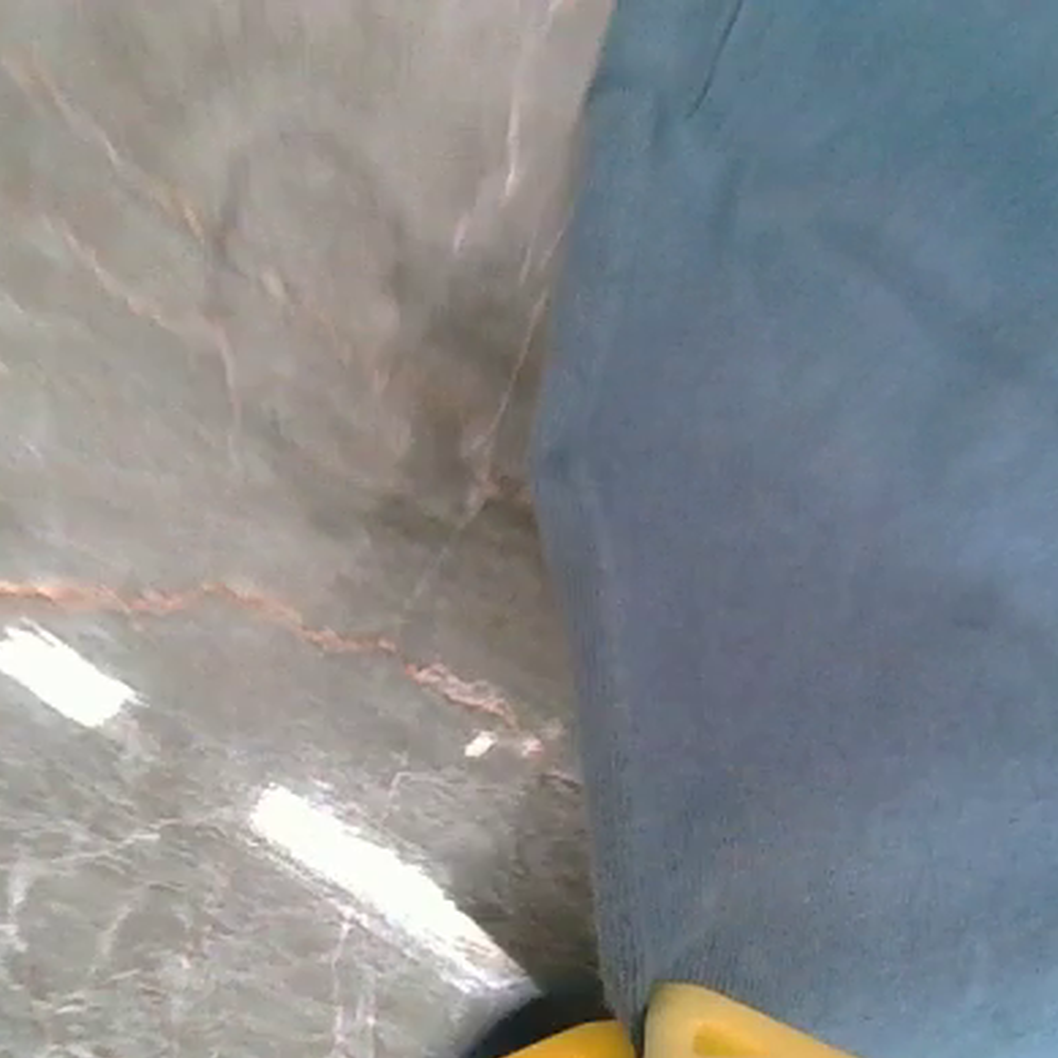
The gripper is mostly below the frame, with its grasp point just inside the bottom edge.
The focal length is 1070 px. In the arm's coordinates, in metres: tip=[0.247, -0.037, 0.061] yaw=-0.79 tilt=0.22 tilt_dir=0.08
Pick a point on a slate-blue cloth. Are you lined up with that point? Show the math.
Slate-blue cloth: pixel (1024, 436)
Where the gripper would land: (583, 794)
Error right in the image ≈ 0.061 m
Error up in the image ≈ 0.047 m
Image right, in the arm's axes = (cos(yaw), sin(yaw)) = (cos(-0.79), sin(-0.79)) = (0.704, -0.710)
Image up, in the arm's axes = (-sin(yaw), cos(yaw)) = (0.710, 0.704)
Move = error right × image right + error up × image up = 0.061 × (0.704, -0.710) + 0.047 × (0.710, 0.704) = (0.076, -0.010) m
Goal = tip + move = (0.247, -0.037) + (0.076, -0.010) = (0.323, -0.047) m
Length of the move = √(0.076² + (-0.010)²) = 0.077 m
Lined up (within 0.02 m)? 0.077 ≥ 0.02, so no
